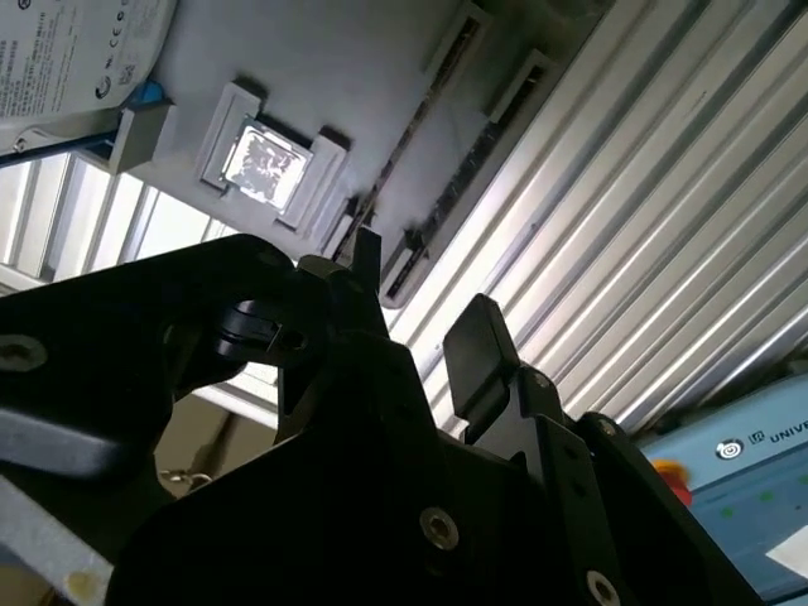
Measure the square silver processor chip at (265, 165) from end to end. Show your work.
True span ≈ 3.6 cm
Endpoints: (232, 149), (299, 182)
Span in the image = √((299 - 232)² + (182 - 149)²) = 75 px
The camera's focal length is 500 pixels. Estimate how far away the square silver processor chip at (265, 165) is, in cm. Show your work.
Depth = focal length · true span / span in the image = 500 · 3.6 / 75 = 24.0 cm
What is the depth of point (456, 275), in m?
0.301
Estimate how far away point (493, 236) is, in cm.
28.9
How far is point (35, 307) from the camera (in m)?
0.071
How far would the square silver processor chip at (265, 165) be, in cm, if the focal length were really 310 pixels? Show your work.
Depth = focal length · true span / span in the image = 310 · 3.6 / 75 = 14.9 cm
